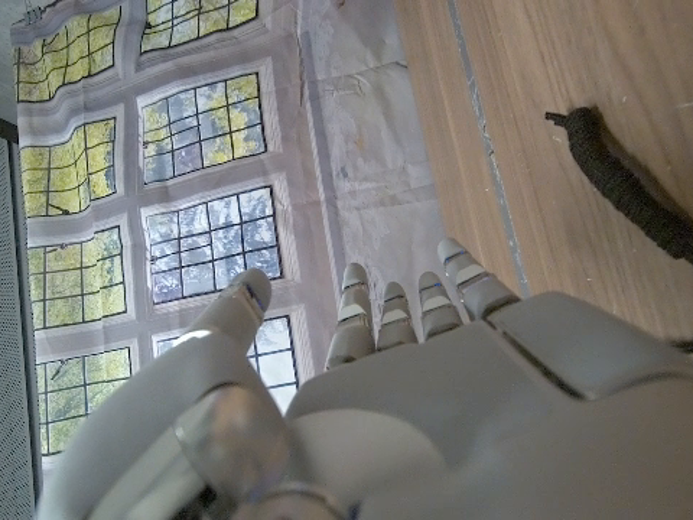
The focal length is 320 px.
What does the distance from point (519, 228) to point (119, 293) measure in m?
0.720

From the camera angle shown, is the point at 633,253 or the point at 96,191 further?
the point at 96,191

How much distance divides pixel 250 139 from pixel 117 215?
0.318 m

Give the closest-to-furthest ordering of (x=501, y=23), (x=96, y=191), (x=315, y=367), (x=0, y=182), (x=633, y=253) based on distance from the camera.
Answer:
(x=633, y=253), (x=501, y=23), (x=315, y=367), (x=96, y=191), (x=0, y=182)

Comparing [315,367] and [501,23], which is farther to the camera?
[315,367]

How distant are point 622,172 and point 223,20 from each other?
79.9 cm

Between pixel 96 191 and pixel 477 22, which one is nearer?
pixel 477 22

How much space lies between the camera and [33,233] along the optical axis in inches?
27.48

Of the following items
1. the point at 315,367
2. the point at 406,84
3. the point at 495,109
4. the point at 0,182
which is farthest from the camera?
the point at 0,182

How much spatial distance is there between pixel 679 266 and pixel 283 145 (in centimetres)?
59.1

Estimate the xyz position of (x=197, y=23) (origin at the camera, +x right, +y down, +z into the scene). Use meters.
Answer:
(-0.325, -0.470, 0.707)

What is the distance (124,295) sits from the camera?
644mm

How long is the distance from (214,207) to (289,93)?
0.834ft

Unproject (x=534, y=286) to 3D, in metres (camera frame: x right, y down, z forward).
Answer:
(0.161, 0.021, 0.275)

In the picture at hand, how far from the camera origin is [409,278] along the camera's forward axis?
566 millimetres

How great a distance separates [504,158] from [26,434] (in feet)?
5.191

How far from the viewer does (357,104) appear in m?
0.624

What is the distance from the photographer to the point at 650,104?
138 millimetres

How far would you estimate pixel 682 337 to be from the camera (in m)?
0.144

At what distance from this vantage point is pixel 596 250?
0.188m

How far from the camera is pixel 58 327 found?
665 millimetres

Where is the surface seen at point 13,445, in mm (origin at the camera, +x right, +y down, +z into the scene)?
(-1117, 573, 1055)

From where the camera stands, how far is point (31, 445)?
1062mm
